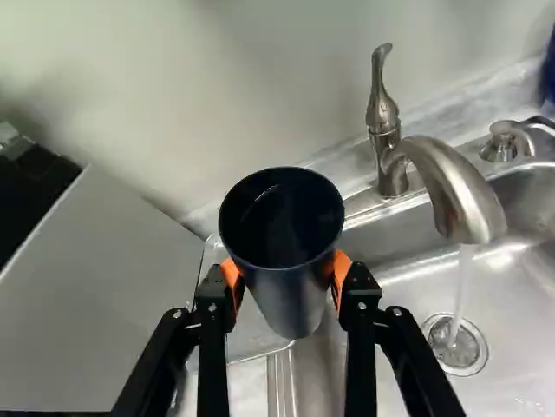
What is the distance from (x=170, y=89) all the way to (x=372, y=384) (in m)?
0.461

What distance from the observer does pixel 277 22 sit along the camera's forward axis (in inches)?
11.97

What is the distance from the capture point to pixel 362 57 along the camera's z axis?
13.68 inches

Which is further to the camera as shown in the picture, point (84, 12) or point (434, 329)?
point (434, 329)

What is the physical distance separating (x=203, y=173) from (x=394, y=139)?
399 mm

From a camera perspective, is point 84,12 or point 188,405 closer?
point 84,12

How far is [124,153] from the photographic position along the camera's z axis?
43.3cm

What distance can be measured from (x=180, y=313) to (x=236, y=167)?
40.3 cm

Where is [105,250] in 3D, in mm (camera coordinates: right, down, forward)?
(-294, 55, 335)

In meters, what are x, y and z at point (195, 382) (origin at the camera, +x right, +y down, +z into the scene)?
(-0.168, 0.310, 0.384)

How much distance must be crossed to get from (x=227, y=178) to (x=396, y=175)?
0.365m

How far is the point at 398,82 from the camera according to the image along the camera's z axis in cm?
38.2

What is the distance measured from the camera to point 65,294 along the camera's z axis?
0.270 meters

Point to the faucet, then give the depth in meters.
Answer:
(460,193), 0.176 meters

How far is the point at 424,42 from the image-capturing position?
1.109ft

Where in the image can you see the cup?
(292, 299)

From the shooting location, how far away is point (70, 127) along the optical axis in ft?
1.254

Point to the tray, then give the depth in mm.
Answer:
(246, 340), 383 mm

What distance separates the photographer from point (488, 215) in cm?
16.7

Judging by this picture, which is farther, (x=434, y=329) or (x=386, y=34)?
(x=434, y=329)
